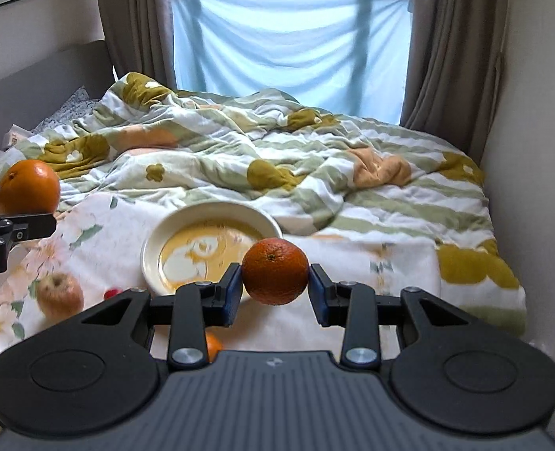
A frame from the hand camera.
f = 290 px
Query: Not the pixel distance, the real one: how far is pixel column 485, row 287 from pixel column 414, row 233, in millimetres?
Result: 242 mm
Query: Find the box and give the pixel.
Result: The camera can't see the box from here.
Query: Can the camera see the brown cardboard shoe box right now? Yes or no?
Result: no
